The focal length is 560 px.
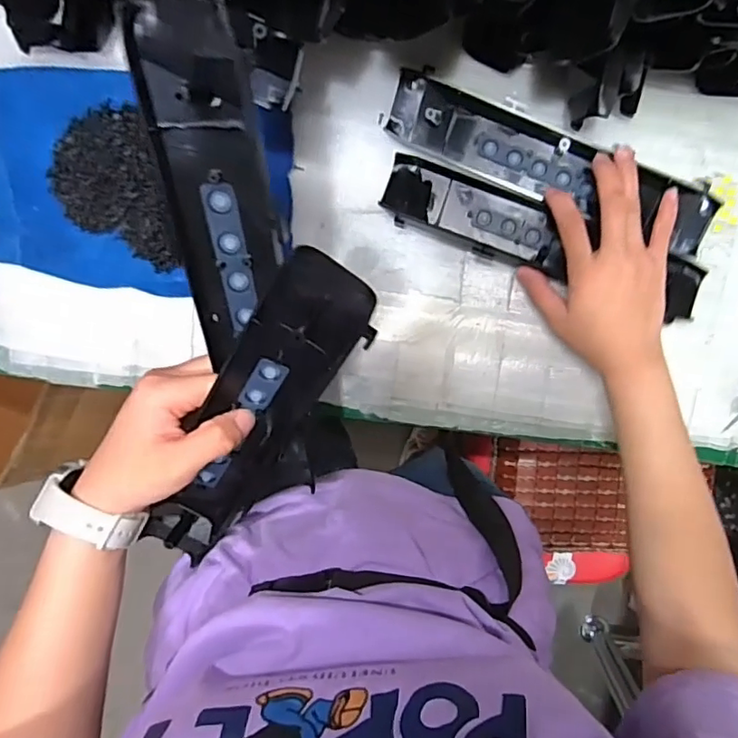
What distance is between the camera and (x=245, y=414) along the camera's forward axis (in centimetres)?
35.8

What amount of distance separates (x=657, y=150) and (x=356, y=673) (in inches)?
18.23

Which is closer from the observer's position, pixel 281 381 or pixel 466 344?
pixel 281 381

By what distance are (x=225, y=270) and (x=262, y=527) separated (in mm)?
184

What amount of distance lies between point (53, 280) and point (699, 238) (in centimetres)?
54.5

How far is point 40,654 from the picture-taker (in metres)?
0.34

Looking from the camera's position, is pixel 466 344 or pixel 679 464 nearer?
pixel 679 464

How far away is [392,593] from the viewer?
0.32 meters

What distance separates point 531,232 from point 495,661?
35.0cm

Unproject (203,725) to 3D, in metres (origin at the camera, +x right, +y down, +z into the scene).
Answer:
(-0.067, 0.148, 0.226)

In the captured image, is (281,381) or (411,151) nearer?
(281,381)

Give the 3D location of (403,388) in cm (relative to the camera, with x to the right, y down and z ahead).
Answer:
(3.5, 2.1, 50.8)

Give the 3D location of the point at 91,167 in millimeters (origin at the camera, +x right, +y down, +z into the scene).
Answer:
(-215, -156, 527)

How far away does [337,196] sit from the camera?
0.50 meters

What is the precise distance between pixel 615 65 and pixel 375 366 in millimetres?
288

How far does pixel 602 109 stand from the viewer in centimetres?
40.9

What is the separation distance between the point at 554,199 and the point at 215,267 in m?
0.26

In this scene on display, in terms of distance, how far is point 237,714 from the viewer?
23.0 cm

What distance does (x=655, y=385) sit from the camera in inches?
15.92

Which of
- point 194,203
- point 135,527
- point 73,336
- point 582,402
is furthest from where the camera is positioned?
point 73,336

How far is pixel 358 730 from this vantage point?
0.22 meters

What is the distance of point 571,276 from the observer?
0.43 m

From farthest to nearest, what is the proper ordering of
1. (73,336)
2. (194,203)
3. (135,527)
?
(73,336) > (135,527) > (194,203)
